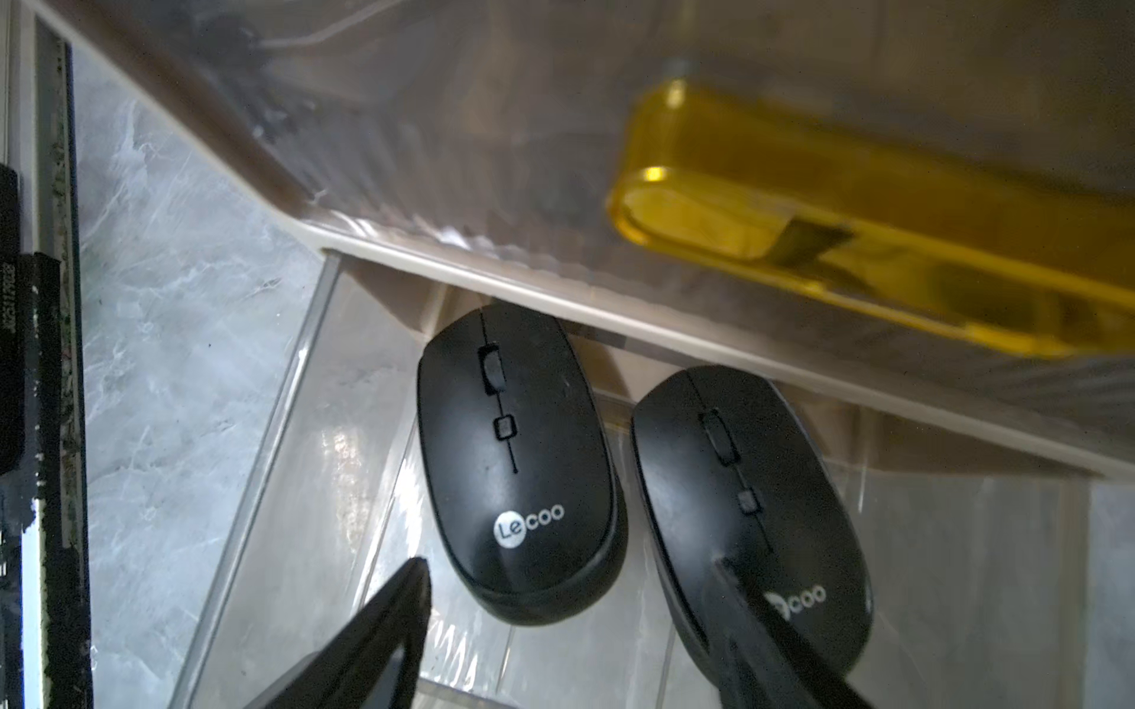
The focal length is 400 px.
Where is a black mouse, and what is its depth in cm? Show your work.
Position in the image: (529, 510)
Edges: (429, 490), (604, 438)
Size in pixels = √((604 - 429)² + (490 - 438)²) = 183 px
Real size ≈ 5.5 cm
Depth = focal length · real size / size in pixels = 400 · 5.5 / 183 = 12.0 cm
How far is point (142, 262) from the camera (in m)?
0.259
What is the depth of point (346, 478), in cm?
23.0
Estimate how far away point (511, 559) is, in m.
0.112
